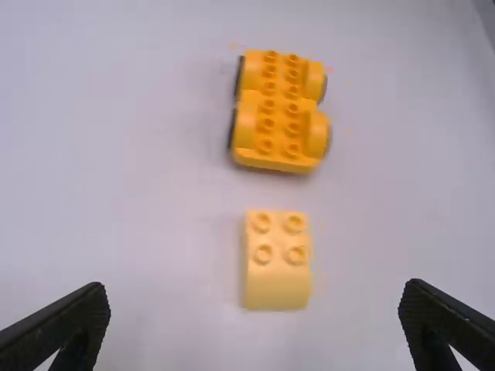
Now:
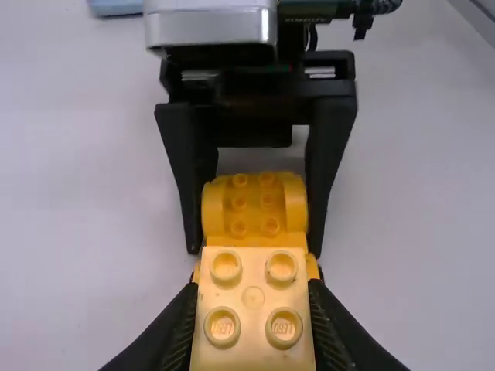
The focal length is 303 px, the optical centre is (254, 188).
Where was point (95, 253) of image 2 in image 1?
[134, 94]
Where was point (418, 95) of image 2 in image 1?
[410, 28]
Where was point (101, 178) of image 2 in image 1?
[132, 35]
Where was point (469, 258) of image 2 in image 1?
[419, 147]
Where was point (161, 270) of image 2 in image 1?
[193, 115]
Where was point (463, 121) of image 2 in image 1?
[438, 57]
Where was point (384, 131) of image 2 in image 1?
[378, 50]
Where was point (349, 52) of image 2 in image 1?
moved
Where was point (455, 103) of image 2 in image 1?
[436, 41]
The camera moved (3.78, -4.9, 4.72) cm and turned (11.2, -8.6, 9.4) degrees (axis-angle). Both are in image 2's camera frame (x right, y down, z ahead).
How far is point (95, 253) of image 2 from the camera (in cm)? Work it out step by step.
In image 1: (134, 94)
Lens distortion: small
Corrected for the turn = (134, 94) rotated by (-11.2, 8.6, -9.4) degrees = (179, 174)
Parallax in x = 179 - 95 = 84 px
Pixels from centre = 179 - 254 = -75 px
Depth = (focal length × move right - pixels from centre × move ahead) / parallax = (303 × 3.78 - (-75) × 4.72) / 84 = (1145.34 - (-354)) / 84 = 1499.34 / 84 = 17.8 cm
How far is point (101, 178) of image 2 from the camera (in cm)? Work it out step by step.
In image 1: (132, 35)
Lens distortion: small
Corrected for the turn = (132, 35) rotated by (-11.2, 8.6, -9.4) degrees = (172, 124)
Parallax in x = 172 - 101 = 71 px
Pixels from centre = 172 - 254 = -82 px
Depth = (focal length × move right - pixels from centre × move ahead) / parallax = (303 × 3.78 - (-82) × 4.72) / 71 = (1145.34 - (-387.04)) / 71 = 1532.38 / 71 = 21.6 cm
